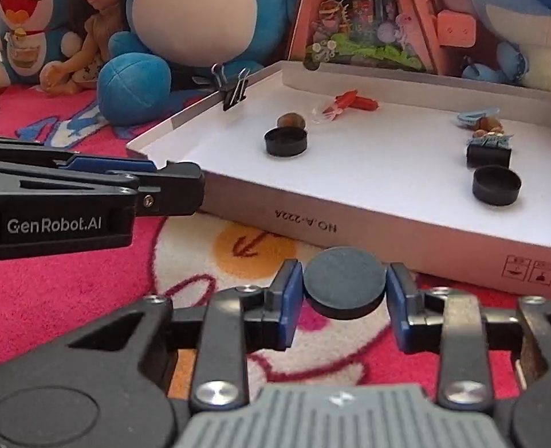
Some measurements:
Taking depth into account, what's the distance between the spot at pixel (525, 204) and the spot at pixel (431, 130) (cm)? Approx. 12.0 cm
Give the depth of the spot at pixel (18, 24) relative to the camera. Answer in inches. Approx. 21.1 in
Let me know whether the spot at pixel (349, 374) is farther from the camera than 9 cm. Yes
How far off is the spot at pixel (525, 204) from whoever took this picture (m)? Approx. 0.246 m
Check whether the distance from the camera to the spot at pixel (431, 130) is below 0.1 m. No
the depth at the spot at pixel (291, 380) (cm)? Approx. 17.9 cm
